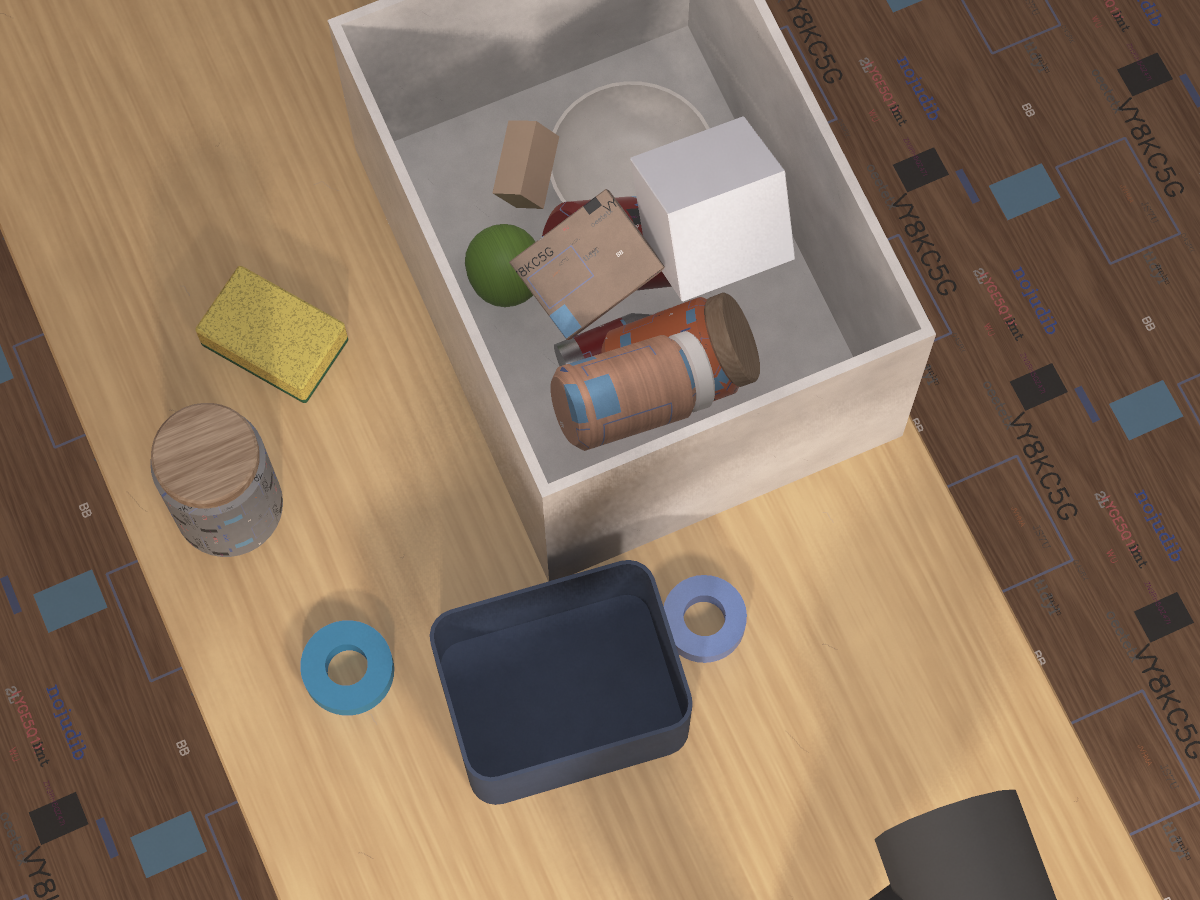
Input: From the camera's point of view, which is nearer: pixel (1124, 153) or the box at (587, 264)?
Output: It's the box at (587, 264).
Input: What's the depth of pixel (433, 156) in this frame? Give it in feet.
Output: Roughly 6.9ft.
Input: What's the straight distance from pixel (1124, 153) over to pixel (509, 680)? Give it in feet.
Output: Estimated: 4.8ft.
Input: For this image, determine the depth of pixel (256, 858). Give it in feet.
Output: About 9.4ft from the camera.
Input: If I'm looking through this camera, how far away is pixel (677, 122)? Give it in feet.
Output: Maybe 6.8ft.
Input: Need depth of pixel (483, 66) from the camera. Give it in feet.
Output: It's about 6.7ft away.
Input: Seen from the camera, which is farther off, pixel (509, 680) or pixel (1137, 799)?
Output: Pixel (1137, 799) lies farther out.
